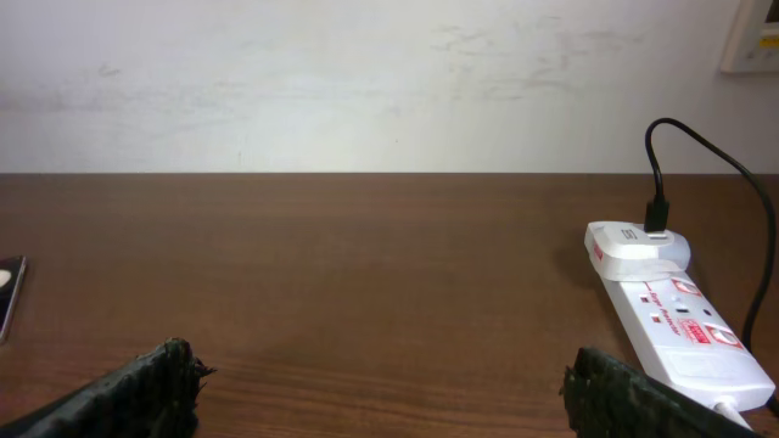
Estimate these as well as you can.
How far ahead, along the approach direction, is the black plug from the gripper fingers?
23.1 cm

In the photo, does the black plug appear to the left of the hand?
No

